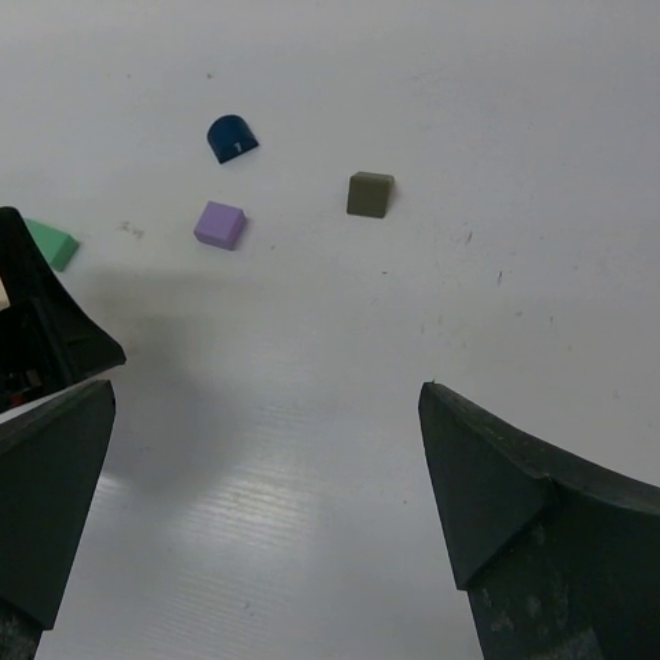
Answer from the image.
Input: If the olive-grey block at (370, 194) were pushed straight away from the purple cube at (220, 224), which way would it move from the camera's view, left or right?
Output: right
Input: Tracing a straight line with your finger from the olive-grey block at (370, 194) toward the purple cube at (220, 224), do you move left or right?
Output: left
